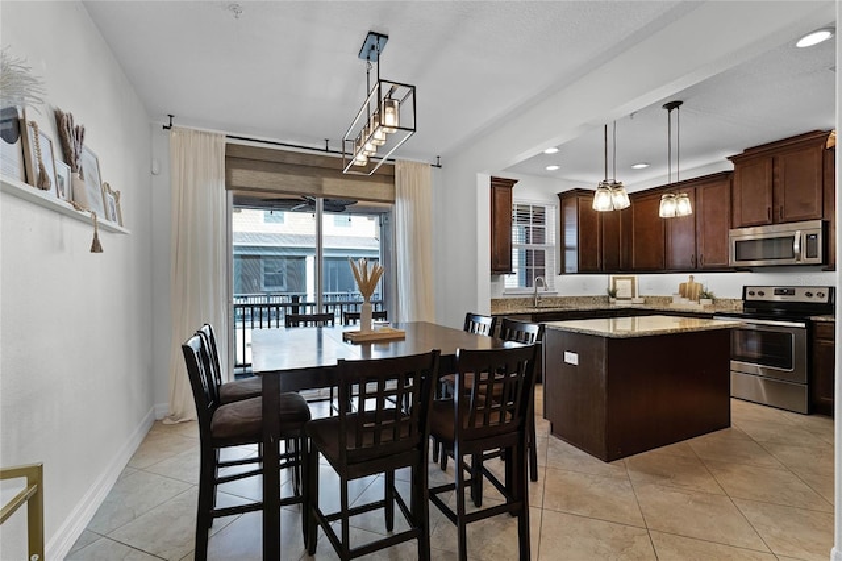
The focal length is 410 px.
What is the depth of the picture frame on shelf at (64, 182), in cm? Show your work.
Edges: (62, 161), (65, 200)
True size ≈ 17.9 cm
Apparent size = √((65 − 62)² + (200 − 161)²) = 39 px
Depth = focal length × true size ÷ apparent size = 410 × 17.9 ÷ 39 = 188.2 cm
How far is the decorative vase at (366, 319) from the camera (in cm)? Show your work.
Edges: (366, 301), (365, 332)
True size ≈ 20.1 cm
Apparent size = √((366 − 365)² + (332 − 301)²) = 31 px
Depth = focal length × true size ÷ apparent size = 410 × 20.1 ÷ 31 = 265.8 cm
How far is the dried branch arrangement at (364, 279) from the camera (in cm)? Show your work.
Edges: (366, 258), (366, 301)
True size ≈ 27.3 cm
Apparent size = 301 − 258 = 43 px
Depth = focal length × true size ÷ apparent size = 410 × 27.3 ÷ 43 = 260.3 cm
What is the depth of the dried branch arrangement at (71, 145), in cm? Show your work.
Edges: (68, 111), (80, 174)
True size ≈ 30.3 cm
Apparent size = √((80 − 68)² + (174 − 111)²) = 64 px
Depth = focal length × true size ÷ apparent size = 410 × 30.3 ÷ 64 = 194.1 cm
